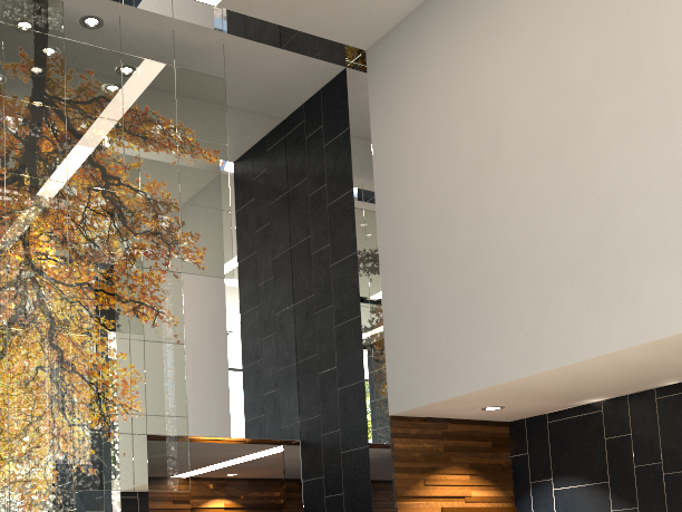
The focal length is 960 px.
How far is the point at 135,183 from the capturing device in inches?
297

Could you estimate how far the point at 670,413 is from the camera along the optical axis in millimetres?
7051

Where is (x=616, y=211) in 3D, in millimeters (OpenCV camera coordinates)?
(1672, -249, 6126)

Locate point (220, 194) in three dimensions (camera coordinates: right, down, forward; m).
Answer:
(-0.97, -0.48, 7.96)

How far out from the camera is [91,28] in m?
8.08

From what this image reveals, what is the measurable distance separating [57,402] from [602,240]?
3796mm

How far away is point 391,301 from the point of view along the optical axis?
789 centimetres

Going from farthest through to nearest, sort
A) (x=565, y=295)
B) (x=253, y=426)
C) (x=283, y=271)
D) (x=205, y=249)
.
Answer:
(x=283, y=271), (x=253, y=426), (x=205, y=249), (x=565, y=295)

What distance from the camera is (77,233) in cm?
714

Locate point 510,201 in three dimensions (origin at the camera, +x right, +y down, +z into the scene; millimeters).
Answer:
(1166, -354, 6920)

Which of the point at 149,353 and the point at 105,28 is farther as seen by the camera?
the point at 105,28

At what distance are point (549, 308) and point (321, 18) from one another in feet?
10.5

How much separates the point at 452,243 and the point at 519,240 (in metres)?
0.70

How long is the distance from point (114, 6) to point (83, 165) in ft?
4.32

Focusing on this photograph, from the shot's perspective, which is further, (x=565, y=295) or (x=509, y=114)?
(x=509, y=114)

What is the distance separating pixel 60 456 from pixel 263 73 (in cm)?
400

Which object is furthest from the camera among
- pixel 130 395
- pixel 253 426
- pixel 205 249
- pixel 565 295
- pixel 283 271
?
pixel 283 271

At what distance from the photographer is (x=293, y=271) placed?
925cm

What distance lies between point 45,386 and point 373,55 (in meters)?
3.97

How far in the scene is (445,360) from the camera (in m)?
7.23

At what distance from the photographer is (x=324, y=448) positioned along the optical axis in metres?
8.39

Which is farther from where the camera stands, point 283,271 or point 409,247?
point 283,271

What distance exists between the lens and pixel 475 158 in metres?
7.30
